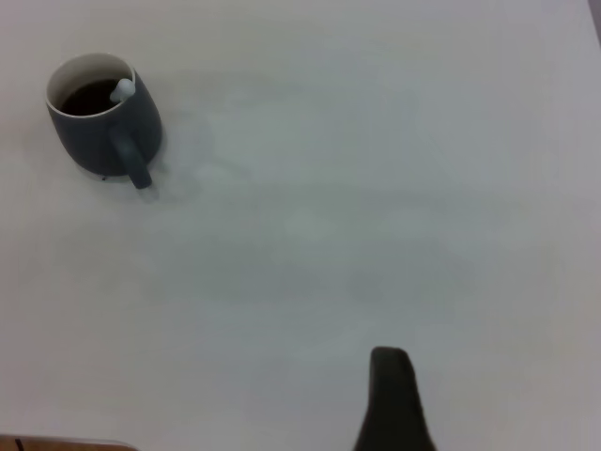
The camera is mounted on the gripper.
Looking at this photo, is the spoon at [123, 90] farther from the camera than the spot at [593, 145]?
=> No.
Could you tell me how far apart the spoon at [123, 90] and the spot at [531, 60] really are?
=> I'd say 17.3 inches.
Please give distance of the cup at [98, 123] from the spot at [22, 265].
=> My estimate is 5.6 inches.
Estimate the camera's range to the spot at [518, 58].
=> 25.2 inches from the camera.
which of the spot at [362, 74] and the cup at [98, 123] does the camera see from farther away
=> The spot at [362, 74] is further.
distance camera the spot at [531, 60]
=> 25.2 inches from the camera.
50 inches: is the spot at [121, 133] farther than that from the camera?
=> No.
